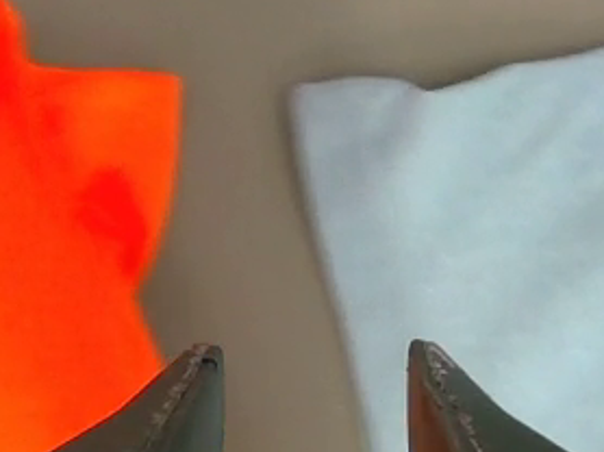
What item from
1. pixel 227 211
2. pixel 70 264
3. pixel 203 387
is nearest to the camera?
pixel 203 387

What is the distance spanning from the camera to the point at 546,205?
0.859 ft

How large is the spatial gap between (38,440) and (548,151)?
17.4 cm

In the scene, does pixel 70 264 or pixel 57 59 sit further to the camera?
pixel 57 59

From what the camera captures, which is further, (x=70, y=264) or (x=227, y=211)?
(x=227, y=211)

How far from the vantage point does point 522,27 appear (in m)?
0.264

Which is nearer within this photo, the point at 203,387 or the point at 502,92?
the point at 203,387

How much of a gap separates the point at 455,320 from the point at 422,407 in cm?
14.6

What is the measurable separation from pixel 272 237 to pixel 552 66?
0.102 metres

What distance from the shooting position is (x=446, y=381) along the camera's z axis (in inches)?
4.71

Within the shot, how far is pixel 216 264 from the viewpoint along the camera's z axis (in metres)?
0.270

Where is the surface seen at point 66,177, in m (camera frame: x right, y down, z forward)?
(-0.068, -0.014, 0.246)

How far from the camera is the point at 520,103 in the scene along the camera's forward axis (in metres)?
0.262

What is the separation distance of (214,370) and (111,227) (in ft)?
0.421

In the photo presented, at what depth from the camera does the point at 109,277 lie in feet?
0.810

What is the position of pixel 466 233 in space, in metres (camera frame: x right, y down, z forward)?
(0.051, 0.003, 0.264)

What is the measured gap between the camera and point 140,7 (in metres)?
0.270

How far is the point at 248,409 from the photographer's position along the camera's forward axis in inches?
10.65

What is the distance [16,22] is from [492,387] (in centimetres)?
18.3

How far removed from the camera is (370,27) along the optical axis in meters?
0.267

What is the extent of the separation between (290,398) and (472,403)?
16.4 centimetres

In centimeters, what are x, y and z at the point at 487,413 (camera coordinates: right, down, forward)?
(2.3, 2.4, 10.6)

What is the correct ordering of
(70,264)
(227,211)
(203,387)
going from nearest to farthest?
(203,387) < (70,264) < (227,211)
